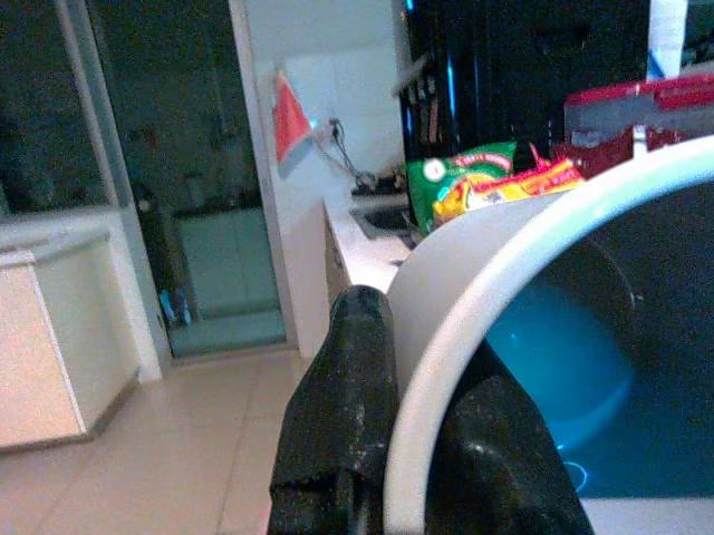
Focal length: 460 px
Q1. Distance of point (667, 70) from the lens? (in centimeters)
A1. 61.2 centimetres

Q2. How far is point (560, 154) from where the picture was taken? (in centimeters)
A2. 51.0 centimetres

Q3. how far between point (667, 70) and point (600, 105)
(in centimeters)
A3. 17.6 centimetres

